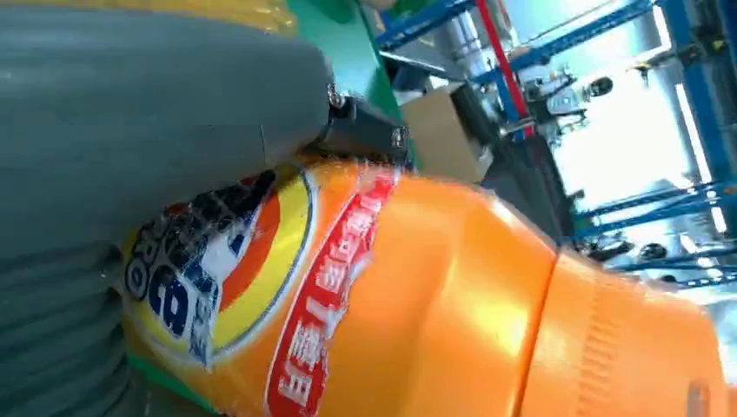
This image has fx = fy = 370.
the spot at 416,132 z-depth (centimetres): 76.1
